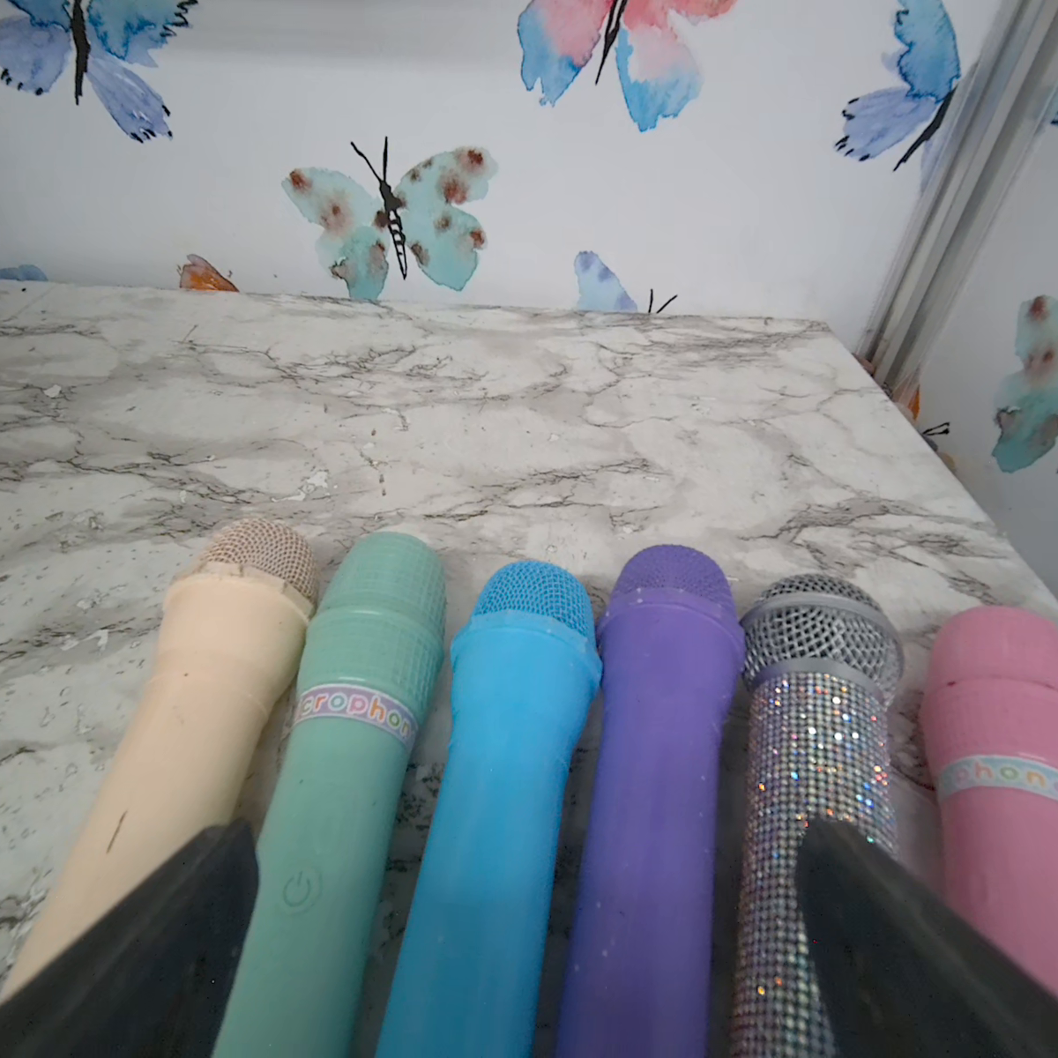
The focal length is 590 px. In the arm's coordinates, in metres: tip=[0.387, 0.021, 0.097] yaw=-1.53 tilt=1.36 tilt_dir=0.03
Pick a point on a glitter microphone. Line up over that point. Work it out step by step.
Glitter microphone: at (812, 733)
Going straight down, the gripper lands at: (496, 982)
Offset right in the picture: about 0.088 m
Offset up in the picture: about 0.056 m
Picture right, in the arm's axes = (cos(yaw), sin(yaw)) = (cos(-1.53), sin(-1.53)) = (0.041, -0.999)
Picture up, in the arm's axes = (-sin(yaw), cos(yaw)) = (0.999, 0.041)
Move = offset right * picture right + offset up * picture up = 0.088 * (0.041, -0.999) + 0.056 * (0.999, 0.041) = (0.060, -0.086) m
Target = tip + move = (0.387, 0.021) + (0.060, -0.086) = (0.447, -0.065) m
Distance to move = sqrt(0.060^2 + (-0.086)^2) = 0.105 m
Lined up to begin with (within 0.02 m)? 0.105 >= 0.02, so no
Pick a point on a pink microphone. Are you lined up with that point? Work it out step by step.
Pink microphone: at (1006, 733)
Going straight down, the gripper lands at: (496, 982)
Offset right in the picture: about 0.148 m
Offset up in the picture: about 0.059 m
Picture right, in the arm's axes = (cos(yaw), sin(yaw)) = (cos(-1.53), sin(-1.53)) = (0.041, -0.999)
Picture up, in the arm's axes = (-sin(yaw), cos(yaw)) = (0.999, 0.041)
Move = offset right * picture right + offset up * picture up = 0.148 * (0.041, -0.999) + 0.059 * (0.999, 0.041) = (0.065, -0.145) m
Target = tip + move = (0.387, 0.021) + (0.065, -0.145) = (0.452, -0.124) m
Distance to move = sqrt(0.065^2 + (-0.145)^2) = 0.159 m
Lined up (within 0.02 m)? 0.159 >= 0.02, so no
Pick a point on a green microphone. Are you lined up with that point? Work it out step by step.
Green microphone: at (365, 733)
Going straight down, the gripper lands at: (496, 982)
Offset right in the picture: about -0.038 m
Offset up in the picture: about 0.053 m
Picture right, in the arm's axes = (cos(yaw), sin(yaw)) = (cos(-1.53), sin(-1.53)) = (0.041, -0.999)
Picture up, in the arm's axes = (-sin(yaw), cos(yaw)) = (0.999, 0.041)
Move = offset right * picture right + offset up * picture up = -0.038 * (0.041, -0.999) + 0.053 * (0.999, 0.041) = (0.051, 0.040) m
Target = tip + move = (0.387, 0.021) + (0.051, 0.040) = (0.438, 0.061) m
Distance to move = sqrt(0.051^2 + 0.040^2) = 0.065 m
Lined up (within 0.02 m)? 0.065 >= 0.02, so no
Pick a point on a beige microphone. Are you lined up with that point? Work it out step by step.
Beige microphone: at (208, 677)
Going straight down, the gripper lands at: (496, 982)
Offset right in the picture: about -0.085 m
Offset up in the picture: about 0.065 m
Picture right, in the arm's axes = (cos(yaw), sin(yaw)) = (cos(-1.53), sin(-1.53)) = (0.041, -0.999)
Picture up, in the arm's axes = (-sin(yaw), cos(yaw)) = (0.999, 0.041)
Move = offset right * picture right + offset up * picture up = -0.085 * (0.041, -0.999) + 0.065 * (0.999, 0.041) = (0.061, 0.088) m
Target = tip + move = (0.387, 0.021) + (0.061, 0.088) = (0.448, 0.109) m
Distance to move = sqrt(0.061^2 + 0.088^2) = 0.107 m
Lined up (within 0.02 m)? 0.107 >= 0.02, so no
